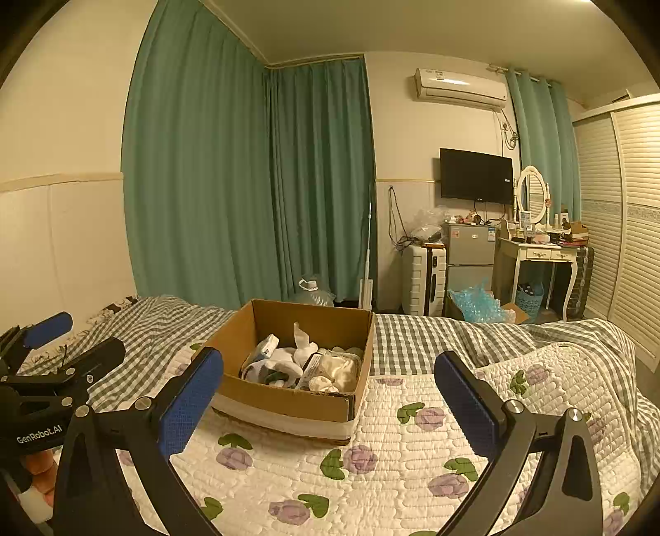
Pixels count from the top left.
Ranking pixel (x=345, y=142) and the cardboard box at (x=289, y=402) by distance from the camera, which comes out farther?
pixel (x=345, y=142)
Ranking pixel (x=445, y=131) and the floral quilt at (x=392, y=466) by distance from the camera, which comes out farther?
pixel (x=445, y=131)
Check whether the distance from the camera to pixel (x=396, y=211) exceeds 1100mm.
yes
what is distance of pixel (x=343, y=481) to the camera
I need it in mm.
236mm
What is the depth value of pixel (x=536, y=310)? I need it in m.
1.601m
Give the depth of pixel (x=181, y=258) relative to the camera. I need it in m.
1.130m
